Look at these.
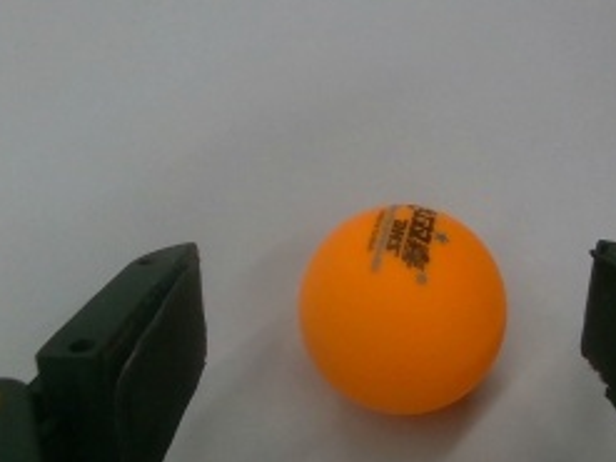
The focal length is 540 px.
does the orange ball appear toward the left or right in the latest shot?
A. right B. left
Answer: A. right
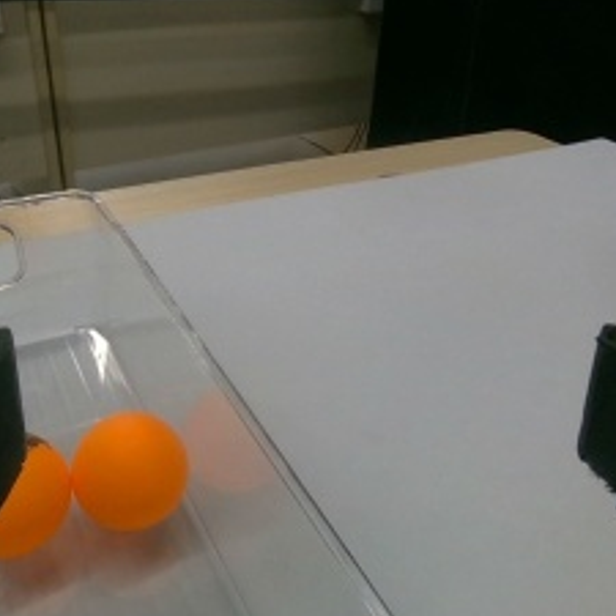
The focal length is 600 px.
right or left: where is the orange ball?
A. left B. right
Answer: A. left
